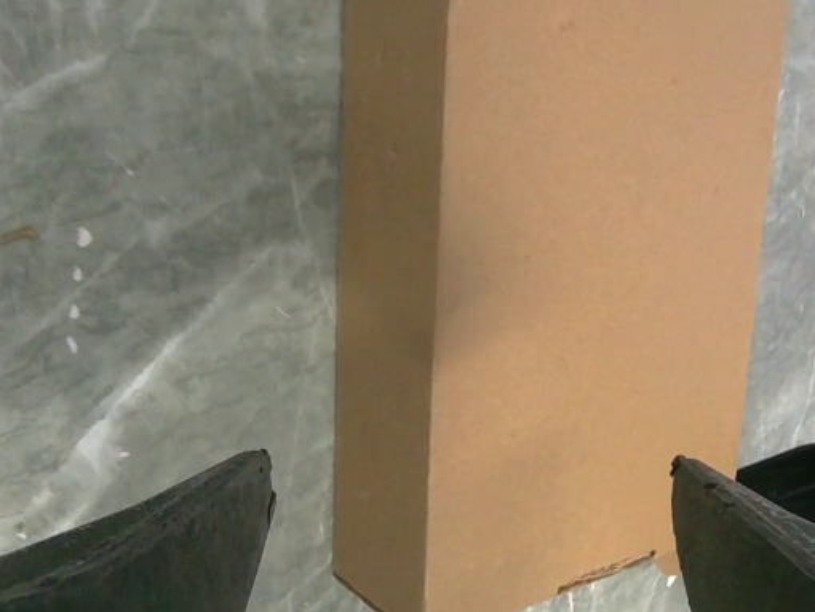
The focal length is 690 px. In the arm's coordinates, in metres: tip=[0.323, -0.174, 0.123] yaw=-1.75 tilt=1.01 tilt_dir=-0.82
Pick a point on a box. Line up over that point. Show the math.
Box: at (561, 120)
Spot straight below the gripper: (251, 403)
Error right in the image ≈ 0.075 m
Error up in the image ≈ 0.091 m
Image right, in the arm's axes = (cos(yaw), sin(yaw)) = (cos(-1.75), sin(-1.75)) = (-0.178, -0.984)
Image up, in the arm's axes = (-sin(yaw), cos(yaw)) = (0.984, -0.178)
Move = error right × image right + error up × image up = 0.075 × (-0.178, -0.984) + 0.091 × (0.984, -0.178) = (0.076, -0.090) m
New position = tip + move = (0.323, -0.174) + (0.076, -0.090) = (0.399, -0.264) m
Distance to move = √(0.076² + (-0.090)²) = 0.118 m
Lined up to begin with (within 0.02 m)? 0.118 ≥ 0.02, so no
